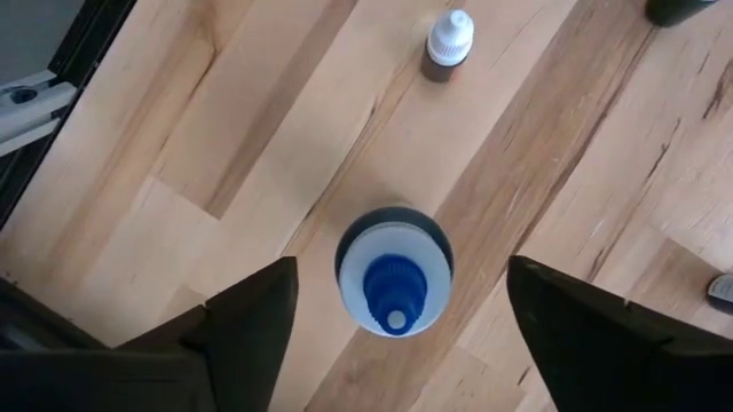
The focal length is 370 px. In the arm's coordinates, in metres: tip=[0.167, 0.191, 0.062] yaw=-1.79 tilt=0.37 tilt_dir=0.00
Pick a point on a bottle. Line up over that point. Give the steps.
Bottle: at (393, 251)
Going straight down, the gripper lands at: (406, 270)
Offset right in the picture ≈ -0.003 m
Offset up in the picture ≈ 0.009 m
Picture right, in the arm's axes = (cos(yaw), sin(yaw)) = (cos(-1.79), sin(-1.79)) = (-0.217, -0.976)
Picture up, in the arm's axes = (-sin(yaw), cos(yaw)) = (0.976, -0.217)
Move = offset right × picture right + offset up × picture up = -0.003 × (-0.217, -0.976) + 0.009 × (0.976, -0.217) = (0.009, 0.001) m
Goal = tip + move = (0.167, 0.191) + (0.009, 0.001) = (0.176, 0.192) m
Length of the move = √(0.009² + 0.001²) = 0.009 m
Already lined up (within 0.02 m)? 0.009 < 0.02, so yes
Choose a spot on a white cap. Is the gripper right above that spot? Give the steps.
White cap: at (451, 33)
Going straight down, the gripper lands at: (406, 270)
Offset right in the picture ≈ 0.018 m
Offset up in the picture ≈ 0.085 m
Picture right, in the arm's axes = (cos(yaw), sin(yaw)) = (cos(-1.79), sin(-1.79)) = (-0.217, -0.976)
Picture up, in the arm's axes = (-sin(yaw), cos(yaw)) = (0.976, -0.217)
Move = offset right × picture right + offset up × picture up = 0.018 × (-0.217, -0.976) + 0.085 × (0.976, -0.217) = (0.079, -0.036) m
Goal = tip + move = (0.167, 0.191) + (0.079, -0.036) = (0.246, 0.155) m
Length of the move = √(0.079² + (-0.036)²) = 0.087 m
Lined up (within 0.02 m)? 0.087 ≥ 0.02, so no
